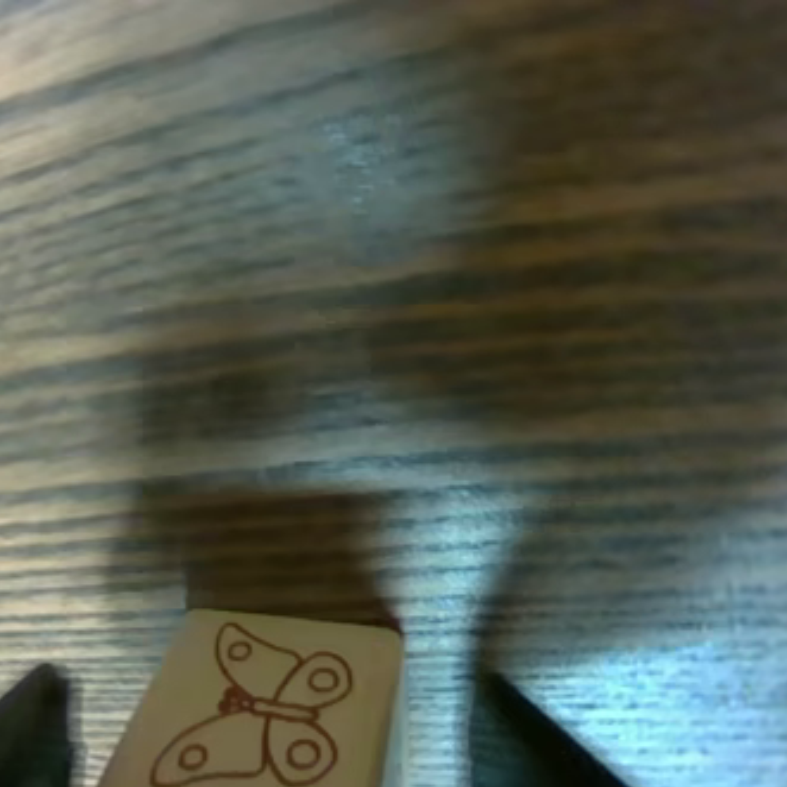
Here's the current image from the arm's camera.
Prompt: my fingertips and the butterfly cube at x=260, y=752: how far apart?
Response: 1.2 cm.

